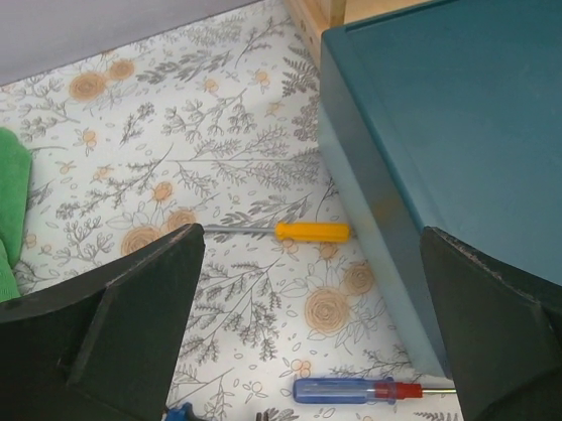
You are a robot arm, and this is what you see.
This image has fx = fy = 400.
> Suppose another picture is butted against this photo's left edge. Is the box located at <504, 113> nearer that shared border than the opposite edge?
no
> Scanning this image right to left, as in Arabic, would you reach the box located at <504, 113> after or before the centre?
before
